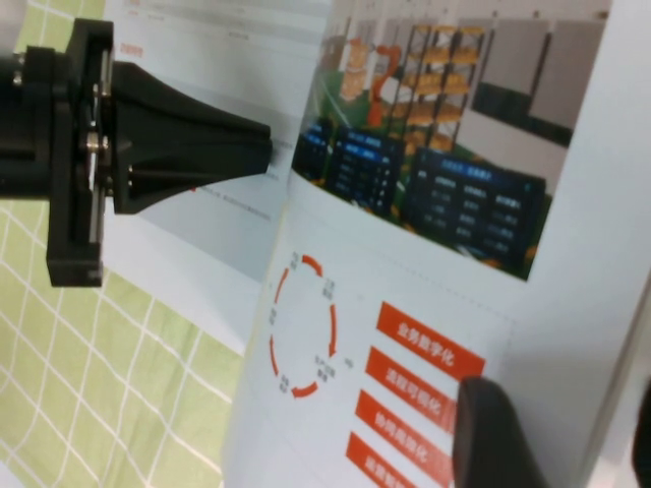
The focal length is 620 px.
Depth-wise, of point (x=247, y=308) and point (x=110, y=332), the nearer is point (x=247, y=308).
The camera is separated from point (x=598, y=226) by 4in.
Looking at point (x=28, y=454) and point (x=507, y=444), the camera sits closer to point (x=507, y=444).
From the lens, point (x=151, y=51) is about 15in away.
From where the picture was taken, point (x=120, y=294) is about 16in away.
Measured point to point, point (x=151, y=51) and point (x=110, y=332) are 7in apart.
